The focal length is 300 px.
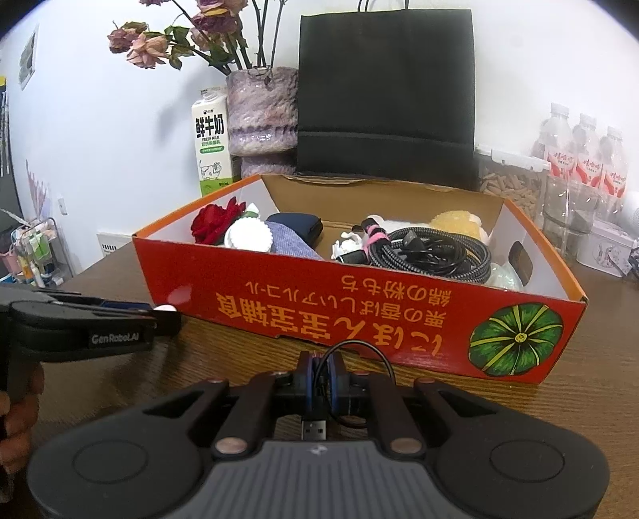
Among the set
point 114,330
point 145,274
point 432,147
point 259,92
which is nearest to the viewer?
point 114,330

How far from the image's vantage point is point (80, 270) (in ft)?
4.007

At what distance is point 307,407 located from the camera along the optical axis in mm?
93

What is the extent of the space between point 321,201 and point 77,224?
1.317 metres

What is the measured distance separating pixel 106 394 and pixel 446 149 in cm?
44.0

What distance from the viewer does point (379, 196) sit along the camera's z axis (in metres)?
0.347

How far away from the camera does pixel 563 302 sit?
0.392ft

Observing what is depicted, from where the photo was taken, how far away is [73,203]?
3.132ft

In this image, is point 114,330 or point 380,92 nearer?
point 114,330

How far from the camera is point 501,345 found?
14.7 cm

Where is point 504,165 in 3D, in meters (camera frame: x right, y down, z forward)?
(0.241, -0.162, 0.312)

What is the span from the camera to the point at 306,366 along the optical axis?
0.109 m

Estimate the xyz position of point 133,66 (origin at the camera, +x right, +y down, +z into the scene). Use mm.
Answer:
(-524, -622, 527)

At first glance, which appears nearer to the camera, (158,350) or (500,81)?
(158,350)

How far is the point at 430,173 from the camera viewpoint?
0.359m

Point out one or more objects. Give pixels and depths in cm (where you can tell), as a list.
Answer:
- jar [511,188]: 32.3 cm
- black paper bag [385,92]: 32.8 cm
- cap [165,308]
- box [320,300]: 17.2 cm
- thin black USB cable [360,347]

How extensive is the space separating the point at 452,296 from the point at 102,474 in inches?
6.08

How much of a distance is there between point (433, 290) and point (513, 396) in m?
0.094
